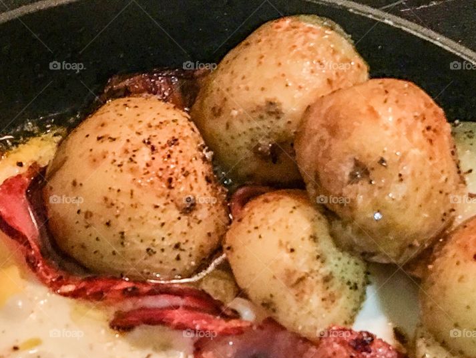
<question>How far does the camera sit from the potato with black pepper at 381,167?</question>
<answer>The range from the camera to the potato with black pepper at 381,167 is 24.9 cm.</answer>
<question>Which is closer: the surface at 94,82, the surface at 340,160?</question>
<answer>Between the surface at 94,82 and the surface at 340,160, the one closer to the camera is the surface at 340,160.</answer>
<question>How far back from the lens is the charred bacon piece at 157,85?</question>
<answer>The range from the camera to the charred bacon piece at 157,85 is 30.2 cm.</answer>
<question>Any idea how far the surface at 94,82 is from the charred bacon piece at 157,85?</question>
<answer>Straight-line distance, the surface at 94,82 to the charred bacon piece at 157,85: 2.2 cm.</answer>
